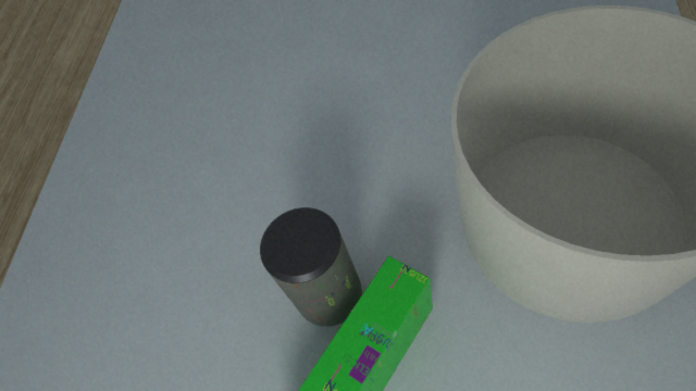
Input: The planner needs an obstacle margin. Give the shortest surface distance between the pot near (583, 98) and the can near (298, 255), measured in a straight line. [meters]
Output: approximately 0.102m
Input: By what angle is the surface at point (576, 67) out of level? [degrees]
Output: approximately 86 degrees
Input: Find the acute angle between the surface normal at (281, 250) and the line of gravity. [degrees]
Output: approximately 0 degrees
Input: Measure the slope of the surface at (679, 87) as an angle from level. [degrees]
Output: approximately 86 degrees
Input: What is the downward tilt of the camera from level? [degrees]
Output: approximately 58 degrees
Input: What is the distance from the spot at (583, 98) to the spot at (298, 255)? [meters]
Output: approximately 0.322m
